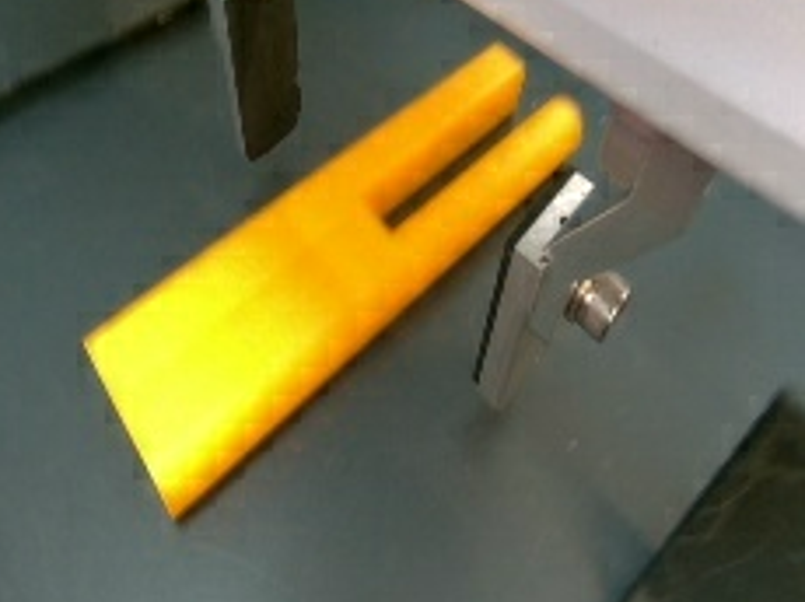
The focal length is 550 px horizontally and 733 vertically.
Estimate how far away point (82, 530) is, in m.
0.123
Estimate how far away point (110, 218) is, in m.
0.166
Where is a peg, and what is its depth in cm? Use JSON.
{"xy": [397, 180], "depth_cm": 16.0}
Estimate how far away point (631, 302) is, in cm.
15.7
